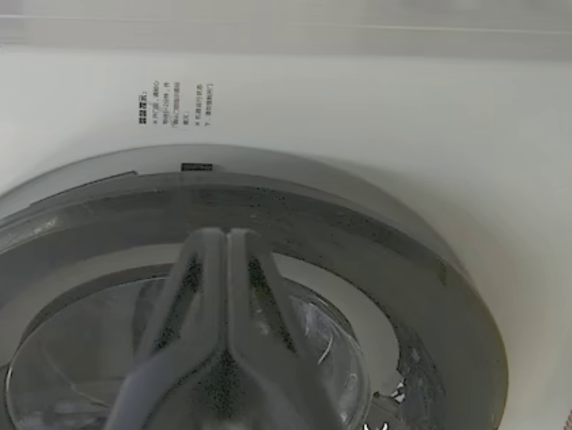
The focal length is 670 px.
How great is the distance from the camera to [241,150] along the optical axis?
41.2 centimetres

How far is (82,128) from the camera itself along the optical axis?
1.292ft

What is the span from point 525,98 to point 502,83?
0.02 meters

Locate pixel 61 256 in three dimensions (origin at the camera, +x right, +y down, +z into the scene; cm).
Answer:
(-13.8, 2.6, 40.5)

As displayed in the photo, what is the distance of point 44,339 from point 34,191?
0.448ft

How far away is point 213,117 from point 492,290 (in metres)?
0.25

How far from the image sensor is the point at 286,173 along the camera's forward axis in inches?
16.18

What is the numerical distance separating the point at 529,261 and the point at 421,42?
18.4 centimetres

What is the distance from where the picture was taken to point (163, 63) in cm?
37.7

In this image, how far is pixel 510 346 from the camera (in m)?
0.56

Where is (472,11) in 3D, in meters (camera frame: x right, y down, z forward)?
(0.128, -0.140, 0.468)

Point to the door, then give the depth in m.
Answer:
(80, 378), 0.553 m

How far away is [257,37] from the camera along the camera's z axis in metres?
0.40

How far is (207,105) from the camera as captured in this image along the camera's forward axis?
395mm

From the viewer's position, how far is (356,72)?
0.40 m
